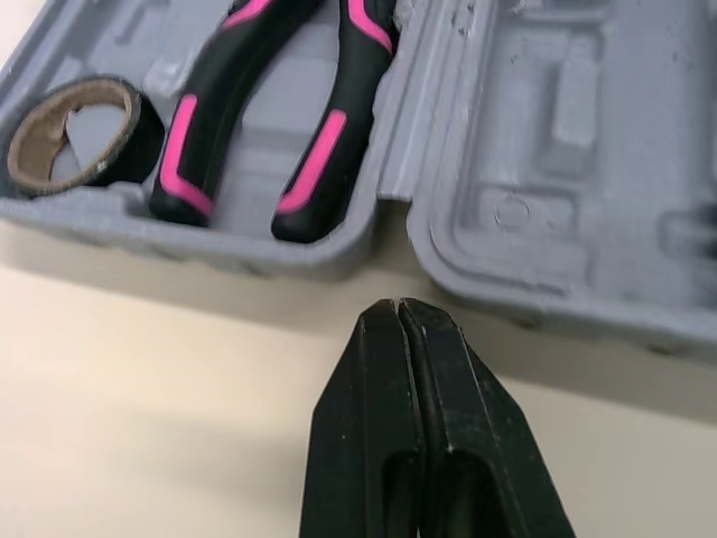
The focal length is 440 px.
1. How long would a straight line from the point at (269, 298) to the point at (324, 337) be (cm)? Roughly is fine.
2 centimetres
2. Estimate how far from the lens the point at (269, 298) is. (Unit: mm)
112 millimetres
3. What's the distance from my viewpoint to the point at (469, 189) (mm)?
98 millimetres
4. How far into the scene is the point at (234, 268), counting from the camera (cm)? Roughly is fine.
11 centimetres
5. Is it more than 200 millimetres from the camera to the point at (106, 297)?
no
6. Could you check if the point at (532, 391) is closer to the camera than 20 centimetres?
yes
